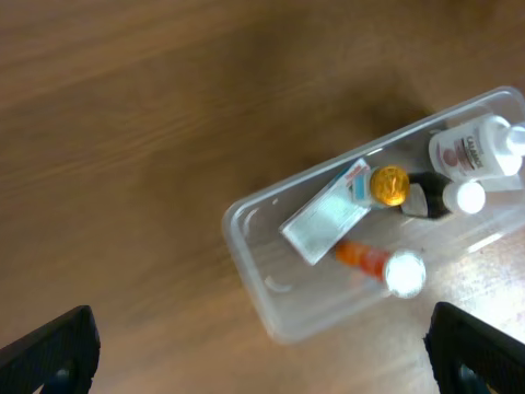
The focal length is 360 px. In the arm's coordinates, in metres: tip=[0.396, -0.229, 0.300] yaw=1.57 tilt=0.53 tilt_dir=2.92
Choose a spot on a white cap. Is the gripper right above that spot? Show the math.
White cap: pixel (464, 193)
Where the gripper would land: (233, 247)
Gap right in the picture: about 0.204 m
Gap up in the picture: about 0.052 m
Picture right, in the arm's axes = (cos(yaw), sin(yaw)) = (cos(1.57), sin(1.57)) = (0.001, 1.000)
Picture up, in the arm's axes = (-sin(yaw), cos(yaw)) = (-1.000, 0.001)
Move = gap right * picture right + gap up * picture up = 0.204 * (0.001, 1.000) + 0.052 * (-1.000, 0.001) = (-0.052, 0.204) m
New position = tip + move = (0.396, -0.229) + (-0.052, 0.204) = (0.344, -0.025) m
Length of the move = sqrt((-0.052)^2 + 0.204^2) = 0.211 m
Lined up (within 0.02 m)? 0.211 >= 0.02, so no
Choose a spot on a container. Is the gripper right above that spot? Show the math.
Container: pixel (305, 296)
Where the gripper would land: (233, 247)
Gap right in the picture: about 0.088 m
Gap up in the picture: about -0.063 m
Picture right, in the arm's axes = (cos(yaw), sin(yaw)) = (cos(1.57), sin(1.57)) = (0.001, 1.000)
Picture up, in the arm's axes = (-sin(yaw), cos(yaw)) = (-1.000, 0.001)
Move = gap right * picture right + gap up * picture up = 0.088 * (0.001, 1.000) + (-0.063) * (-1.000, 0.001) = (0.063, 0.088) m
New position = tip + move = (0.396, -0.229) + (0.063, 0.088) = (0.459, -0.141) m
Length of the move = sqrt(0.063^2 + 0.088^2) = 0.108 m
Lined up (within 0.02 m)? 0.108 >= 0.02, so no
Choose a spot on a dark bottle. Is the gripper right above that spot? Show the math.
Dark bottle: pixel (439, 197)
Where the gripper would land: (233, 247)
Gap right in the picture: about 0.200 m
Gap up in the picture: about 0.050 m
Picture right, in the arm's axes = (cos(yaw), sin(yaw)) = (cos(1.57), sin(1.57)) = (0.001, 1.000)
Picture up, in the arm's axes = (-sin(yaw), cos(yaw)) = (-1.000, 0.001)
Move = gap right * picture right + gap up * picture up = 0.200 * (0.001, 1.000) + 0.050 * (-1.000, 0.001) = (-0.050, 0.200) m
New position = tip + move = (0.396, -0.229) + (-0.050, 0.200) = (0.346, -0.029) m
Length of the move = sqrt((-0.050)^2 + 0.200^2) = 0.206 m
Lined up (within 0.02 m)? 0.206 >= 0.02, so no
